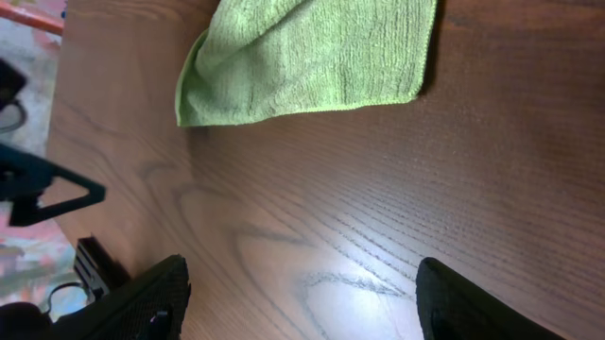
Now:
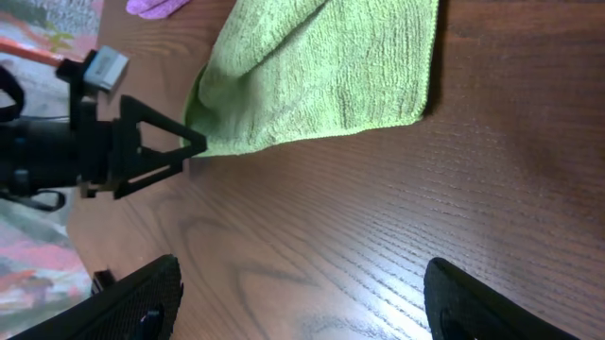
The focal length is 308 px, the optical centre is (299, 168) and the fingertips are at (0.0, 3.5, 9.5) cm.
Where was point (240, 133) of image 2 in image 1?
[239, 104]
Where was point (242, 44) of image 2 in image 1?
[245, 16]
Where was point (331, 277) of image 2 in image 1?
[326, 238]
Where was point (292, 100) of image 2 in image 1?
[293, 74]
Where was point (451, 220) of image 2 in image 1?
[436, 188]
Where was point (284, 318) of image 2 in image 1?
[280, 275]
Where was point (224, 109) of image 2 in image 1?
[222, 79]
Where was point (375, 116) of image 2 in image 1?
[374, 93]
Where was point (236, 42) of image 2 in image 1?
[239, 13]
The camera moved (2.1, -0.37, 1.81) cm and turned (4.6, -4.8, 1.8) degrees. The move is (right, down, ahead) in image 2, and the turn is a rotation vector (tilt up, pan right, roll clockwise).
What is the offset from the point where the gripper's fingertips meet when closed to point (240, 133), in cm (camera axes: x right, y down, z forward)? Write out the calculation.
Same point in image 1: (239, 104)
Lens distortion: small
Without the rotation = (239, 104) rotated by (-4.6, 4.8, -1.8) degrees = (264, 132)
Shift in x = 264 - 240 = 24 px
Pixels from centre = 264 - 299 = -35 px
Depth = (focal length · move right - pixels from centre · move ahead) / shift = (308 · 2.1 - (-35) · 1.81) / 24 = (646.8 - (-63.35)) / 24 = 710.15 / 24 = 29.6 cm
Right of the camera = (x - centre x) · depth / focal length = (240 - 299) · 29.6 / 308 = -5.7 cm
Down from the camera = (y - centre y) · depth / focal length = (133 - 168) · 29.6 / 308 = -3.4 cm
From the fingertips = (right, down, depth) - fingertips = (-5.7, -3.4, 29.6) - (0.0, 3.5, 9.5) = (-5.7, -6.9, 20.1) cm
Between the fingers? no
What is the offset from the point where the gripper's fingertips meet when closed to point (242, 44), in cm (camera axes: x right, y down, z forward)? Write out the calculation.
Same point in image 1: (245, 16)
Lens distortion: small
Without the rotation = (245, 16) rotated by (-4.6, 4.8, -1.8) degrees = (269, 48)
Shift in x = 269 - 242 = 27 px
Pixels from centre = 269 - 299 = -30 px
Depth = (focal length · move right - pixels from centre · move ahead) / shift = (308 · 2.1 - (-30) · 1.81) / 27 = (646.8 - (-54.3)) / 27 = 701.1 / 27 = 26.0 cm
Right of the camera = (x - centre x) · depth / focal length = (242 - 299) · 26.0 / 308 = -4.8 cm
Down from the camera = (y - centre y) · depth / focal length = (44 - 168) · 26.0 / 308 = -10.5 cm
From the fingertips = (right, down, depth) - fingertips = (-4.8, -10.5, 26.0) - (0.0, 3.5, 9.5) = (-4.8, -14.0, 16.5) cm
Between the fingers? no
